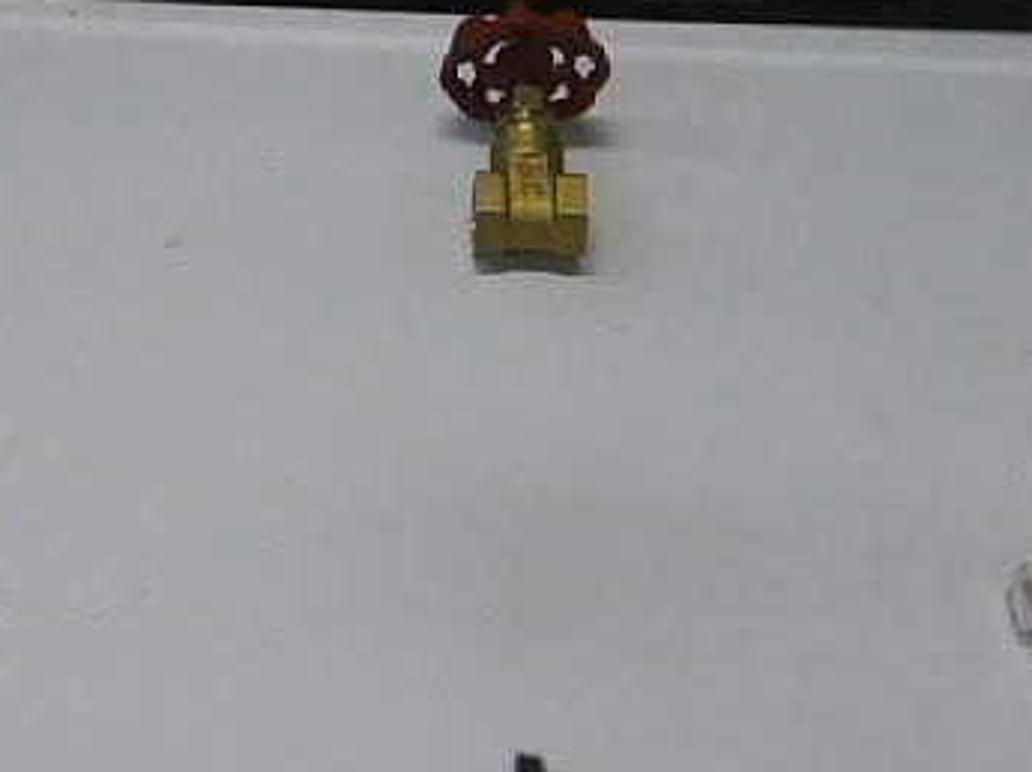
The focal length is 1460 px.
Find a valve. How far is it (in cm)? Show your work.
Pixel: (521, 67)
Edge pixels: (518, 248), (527, 6)
Size in pixels = √((527 − 518)² + (248 − 6)²) = 242 px
Actual size ≈ 7.2 cm
Depth = focal length × actual size ÷ size in pixels = 1460 × 7.2 ÷ 242 = 43.4 cm
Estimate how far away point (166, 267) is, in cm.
43.8
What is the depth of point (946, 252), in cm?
46.4
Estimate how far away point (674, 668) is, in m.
0.370
